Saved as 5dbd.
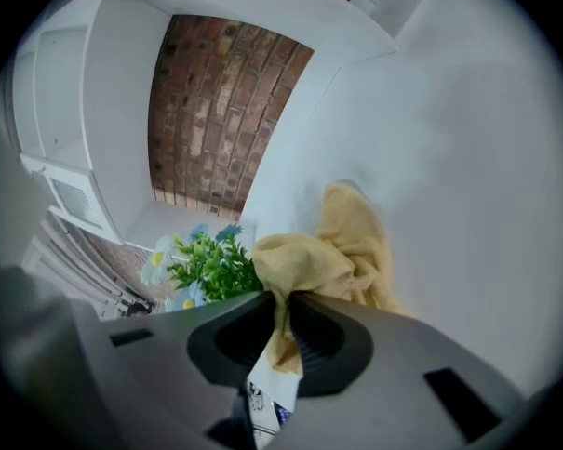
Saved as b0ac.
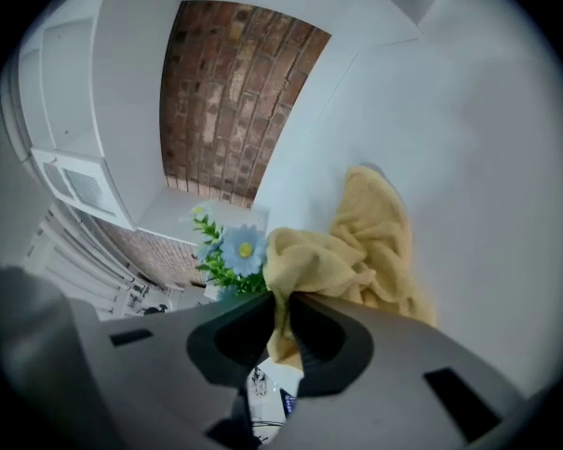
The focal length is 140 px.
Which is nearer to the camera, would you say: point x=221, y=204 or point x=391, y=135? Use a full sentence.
Looking at point x=221, y=204 and point x=391, y=135, the camera sits closer to point x=391, y=135.
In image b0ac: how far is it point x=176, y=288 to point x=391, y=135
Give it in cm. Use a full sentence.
Going straight from point x=176, y=288 to point x=391, y=135 covers 346.9 cm.
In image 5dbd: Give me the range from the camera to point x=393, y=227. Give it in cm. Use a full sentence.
The estimated depth of point x=393, y=227 from the camera is 10.8 cm.
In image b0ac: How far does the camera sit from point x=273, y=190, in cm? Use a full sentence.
The distance from the camera to point x=273, y=190 is 55.7 cm.
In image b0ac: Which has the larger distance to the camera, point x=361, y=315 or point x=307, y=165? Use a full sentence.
Of point x=361, y=315 and point x=307, y=165, the camera is farther from point x=307, y=165.
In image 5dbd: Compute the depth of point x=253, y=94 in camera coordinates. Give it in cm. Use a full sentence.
The depth of point x=253, y=94 is 34.2 cm.
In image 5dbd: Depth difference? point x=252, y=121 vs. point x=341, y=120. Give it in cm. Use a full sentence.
Point x=252, y=121 is farther from the camera than point x=341, y=120 by 20.0 cm.
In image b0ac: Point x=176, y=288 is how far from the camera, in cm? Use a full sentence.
Point x=176, y=288 is at a depth of 233.7 cm.
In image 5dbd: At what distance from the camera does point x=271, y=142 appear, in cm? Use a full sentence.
The distance from the camera to point x=271, y=142 is 40.3 cm.
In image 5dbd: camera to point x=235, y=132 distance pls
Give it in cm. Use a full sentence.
The distance between the lens and point x=235, y=132 is 42.8 cm.
